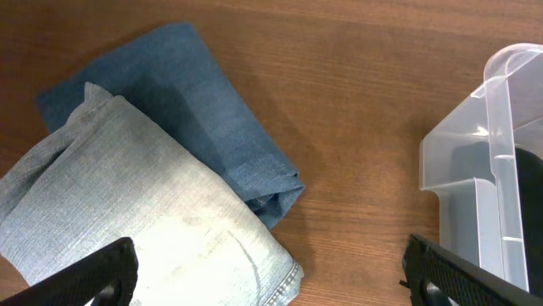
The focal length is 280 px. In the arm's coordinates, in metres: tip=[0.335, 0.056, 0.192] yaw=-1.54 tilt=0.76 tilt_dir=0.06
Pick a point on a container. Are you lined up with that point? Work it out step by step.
Container: pixel (493, 124)
Spot straight below the gripper: (275, 245)
Error right in the picture ≈ 0.142 m
Error up in the picture ≈ 0.077 m
Picture right, in the arm's axes = (cos(yaw), sin(yaw)) = (cos(-1.54), sin(-1.54)) = (0.031, -1.000)
Picture up, in the arm's axes = (-sin(yaw), cos(yaw)) = (1.000, 0.031)
Move = error right × picture right + error up × picture up = 0.142 × (0.031, -1.000) + 0.077 × (1.000, 0.031) = (0.081, -0.140) m
New position = tip + move = (0.335, 0.056) + (0.081, -0.140) = (0.416, -0.084) m
Distance to move = √(0.081² + (-0.140)²) = 0.162 m
Lined up (within 0.02 m)? 0.162 ≥ 0.02, so no
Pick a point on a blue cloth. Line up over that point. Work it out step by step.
Blue cloth: pixel (161, 70)
Spot straight below the gripper: (275, 245)
Error right in the picture ≈ -0.121 m
Error up in the picture ≈ 0.172 m
Picture right, in the arm's axes = (cos(yaw), sin(yaw)) = (cos(-1.54), sin(-1.54)) = (0.031, -1.000)
Picture up, in the arm's axes = (-sin(yaw), cos(yaw)) = (1.000, 0.031)
Move = error right × picture right + error up × picture up = -0.121 × (0.031, -1.000) + 0.172 × (1.000, 0.031) = (0.168, 0.126) m
New position = tip + move = (0.335, 0.056) + (0.168, 0.126) = (0.503, 0.182) m
Distance to move = √(0.168² + 0.126²) = 0.210 m
Lined up to begin with (within 0.02 m)? 0.210 ≥ 0.02, so no
